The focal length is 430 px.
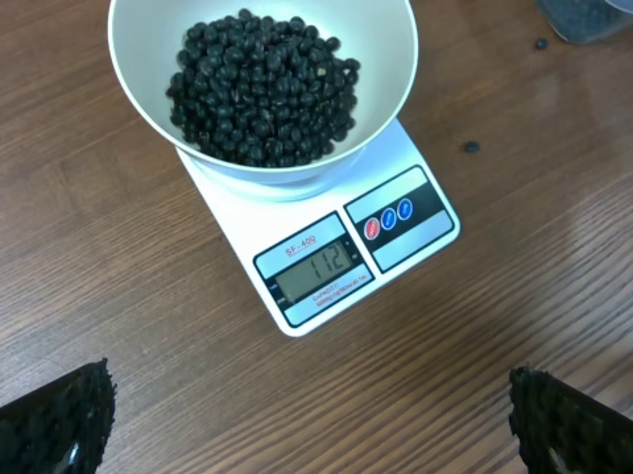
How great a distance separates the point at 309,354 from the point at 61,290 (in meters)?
0.174

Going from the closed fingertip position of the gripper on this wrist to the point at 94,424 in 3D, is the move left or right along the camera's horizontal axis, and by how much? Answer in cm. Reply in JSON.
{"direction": "left", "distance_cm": 4.6}

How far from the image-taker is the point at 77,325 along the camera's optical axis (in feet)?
0.935

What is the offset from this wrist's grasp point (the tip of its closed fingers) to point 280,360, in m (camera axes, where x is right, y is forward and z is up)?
(-0.025, 0.201, -0.051)

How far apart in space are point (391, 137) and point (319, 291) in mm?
125

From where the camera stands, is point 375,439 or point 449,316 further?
point 449,316

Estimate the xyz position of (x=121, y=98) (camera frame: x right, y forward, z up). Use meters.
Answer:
(-0.146, 0.322, 0.105)

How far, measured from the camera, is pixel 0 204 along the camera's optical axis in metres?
0.296

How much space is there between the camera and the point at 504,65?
369 millimetres

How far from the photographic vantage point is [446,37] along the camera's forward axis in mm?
368

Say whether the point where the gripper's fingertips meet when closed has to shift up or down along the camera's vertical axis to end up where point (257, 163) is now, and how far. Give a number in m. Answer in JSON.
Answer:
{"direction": "up", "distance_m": 0.080}

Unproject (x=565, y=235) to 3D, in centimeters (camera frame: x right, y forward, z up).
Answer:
(20.1, 34.1, 0.2)

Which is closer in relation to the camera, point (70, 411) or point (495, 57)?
point (70, 411)

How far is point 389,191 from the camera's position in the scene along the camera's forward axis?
12.10 inches

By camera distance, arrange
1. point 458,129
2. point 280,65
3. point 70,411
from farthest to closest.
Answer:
point 458,129
point 280,65
point 70,411

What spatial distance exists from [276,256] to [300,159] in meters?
0.066

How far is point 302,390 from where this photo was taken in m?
0.293

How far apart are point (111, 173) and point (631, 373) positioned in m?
0.419

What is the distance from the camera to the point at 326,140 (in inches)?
11.20

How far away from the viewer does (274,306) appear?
285mm

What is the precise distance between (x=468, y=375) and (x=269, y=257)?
16.8cm

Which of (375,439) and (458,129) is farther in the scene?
(458,129)

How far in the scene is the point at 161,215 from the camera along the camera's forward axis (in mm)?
307

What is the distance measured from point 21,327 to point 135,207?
106mm

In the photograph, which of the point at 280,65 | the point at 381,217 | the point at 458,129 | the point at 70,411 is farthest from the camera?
the point at 458,129

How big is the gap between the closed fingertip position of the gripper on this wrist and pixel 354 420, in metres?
0.220

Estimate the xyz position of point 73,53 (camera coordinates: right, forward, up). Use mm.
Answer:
(-185, 325, 140)
